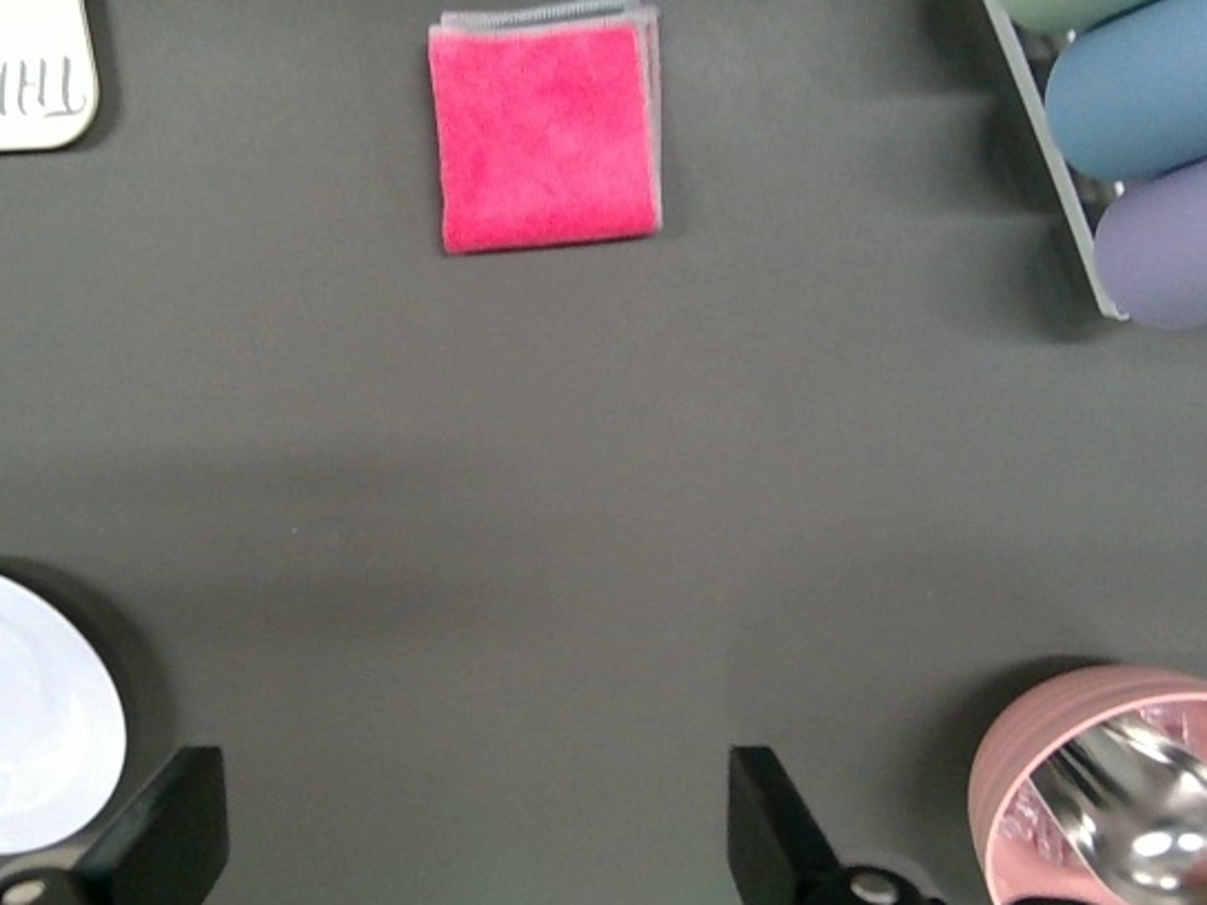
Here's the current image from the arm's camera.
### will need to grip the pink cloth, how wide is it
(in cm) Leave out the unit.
11.9

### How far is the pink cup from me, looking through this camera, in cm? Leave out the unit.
48.7

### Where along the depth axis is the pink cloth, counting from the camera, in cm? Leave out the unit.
45.6

